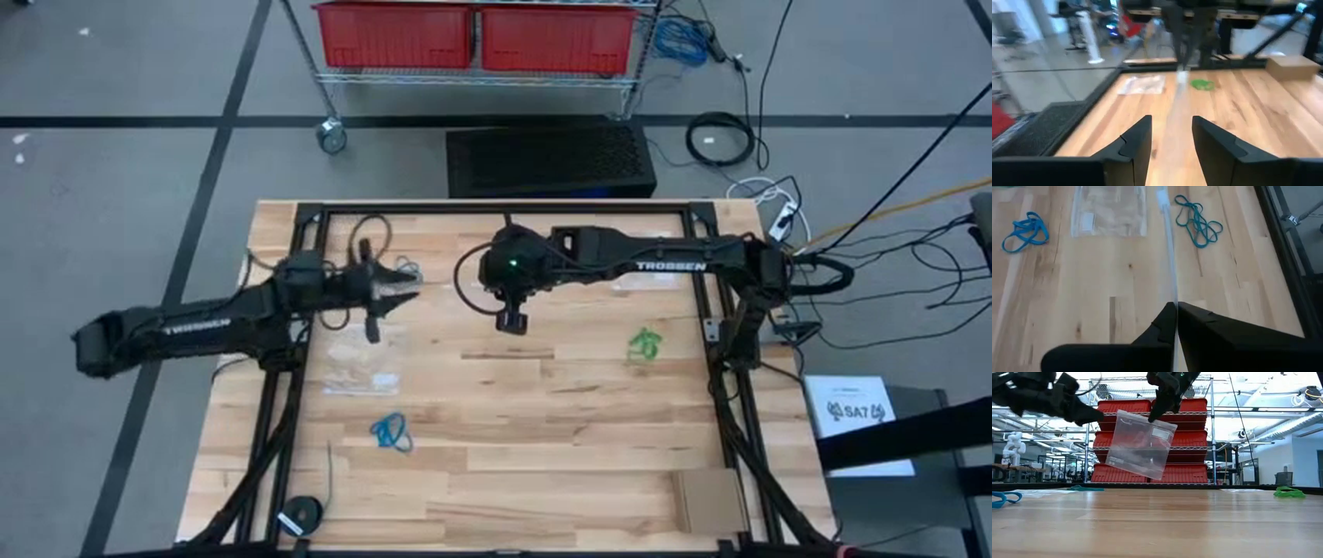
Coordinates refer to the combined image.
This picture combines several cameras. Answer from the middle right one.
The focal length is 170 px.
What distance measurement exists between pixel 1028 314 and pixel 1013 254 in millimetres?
118

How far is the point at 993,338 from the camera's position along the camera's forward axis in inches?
10.21

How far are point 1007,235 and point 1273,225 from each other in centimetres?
55.2

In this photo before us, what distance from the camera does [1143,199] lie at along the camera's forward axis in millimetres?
378

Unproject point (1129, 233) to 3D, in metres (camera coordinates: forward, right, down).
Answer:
(0.345, -0.059, -0.096)

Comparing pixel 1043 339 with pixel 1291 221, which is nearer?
pixel 1043 339

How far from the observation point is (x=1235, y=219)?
388mm

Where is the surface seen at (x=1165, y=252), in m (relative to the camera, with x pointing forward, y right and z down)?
(0.340, 0.015, -0.056)

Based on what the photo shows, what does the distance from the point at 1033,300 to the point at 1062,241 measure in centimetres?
12.0

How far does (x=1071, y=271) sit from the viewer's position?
30.7 cm

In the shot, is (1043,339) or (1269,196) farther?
(1269,196)

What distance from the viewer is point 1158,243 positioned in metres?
0.345

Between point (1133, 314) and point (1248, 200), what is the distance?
1.273 ft

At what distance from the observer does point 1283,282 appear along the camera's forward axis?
1.139ft

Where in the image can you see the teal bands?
(1198, 220)

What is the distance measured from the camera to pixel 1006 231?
0.318 m

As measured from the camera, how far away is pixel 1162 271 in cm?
32.6

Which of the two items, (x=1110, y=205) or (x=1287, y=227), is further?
(x=1287, y=227)
